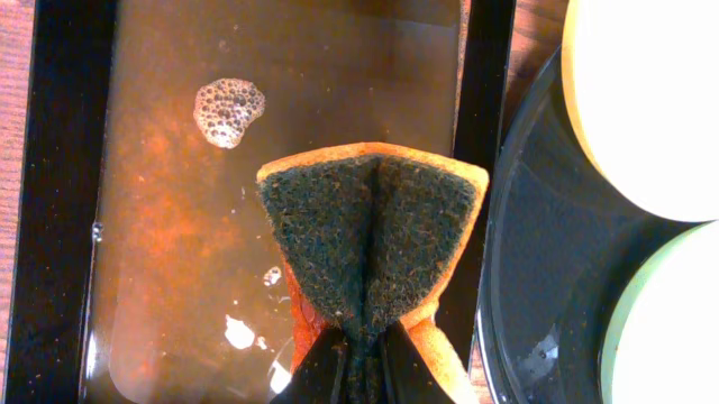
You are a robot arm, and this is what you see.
camera-to-surface at column 78, row 137 distance (centimeters): 15.8
3D distance between the surface at column 472, row 158 and the surface at column 697, row 125 (centimeters): 13.4
the surface at column 282, row 183 distance from lens (centimeters): 8.2
depth order the surface at column 628, row 57 vs the surface at column 666, row 346 - farther: surface at column 666, row 346
3D dist the surface at column 78, row 137 to the surface at column 666, row 346 (centimeters): 32.8
the surface at column 472, row 158 camera range (centimeters): 17.7
